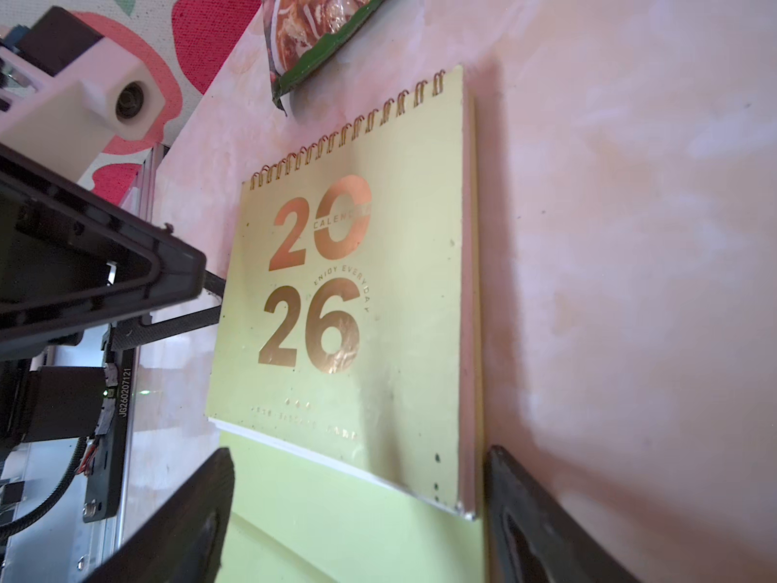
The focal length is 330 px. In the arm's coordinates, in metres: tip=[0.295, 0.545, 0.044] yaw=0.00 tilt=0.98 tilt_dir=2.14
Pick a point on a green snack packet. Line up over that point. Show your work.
Green snack packet: pixel (306, 27)
Going straight down, the gripper lands at: (385, 461)
Error right in the image ≈ -0.044 m
Error up in the image ≈ 0.208 m
Image right, in the arm's axes = (cos(yaw), sin(yaw)) = (cos(0.00), sin(0.00)) = (1.000, 0.000)
Image up, in the arm's axes = (-sin(yaw), cos(yaw)) = (0.000, 1.000)
Move = error right × image right + error up × image up = -0.044 × (1.000, 0.000) + 0.208 × (0.000, 1.000) = (-0.044, 0.208) m
New position = tip + move = (0.295, 0.545) + (-0.044, 0.208) = (0.251, 0.753) m
Distance to move = √((-0.044)² + 0.208²) = 0.213 m
Lined up already (within 0.02 m)? 0.213 ≥ 0.02, so no
